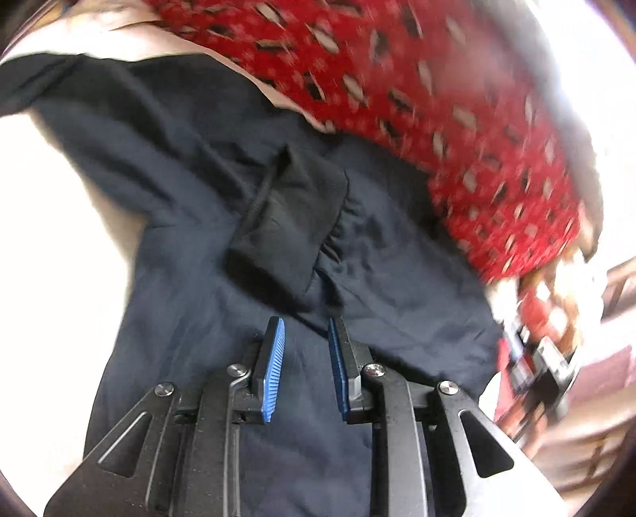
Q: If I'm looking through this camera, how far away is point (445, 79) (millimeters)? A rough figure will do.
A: Its depth is about 205 mm.
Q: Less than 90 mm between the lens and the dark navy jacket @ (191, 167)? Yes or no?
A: no
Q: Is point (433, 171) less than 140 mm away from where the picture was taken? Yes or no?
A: no
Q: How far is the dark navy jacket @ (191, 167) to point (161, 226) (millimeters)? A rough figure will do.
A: Just about 43 mm.
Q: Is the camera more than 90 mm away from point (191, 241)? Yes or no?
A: yes
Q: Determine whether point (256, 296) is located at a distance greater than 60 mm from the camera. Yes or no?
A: yes
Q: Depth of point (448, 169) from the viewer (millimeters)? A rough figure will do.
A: Roughly 312 mm.
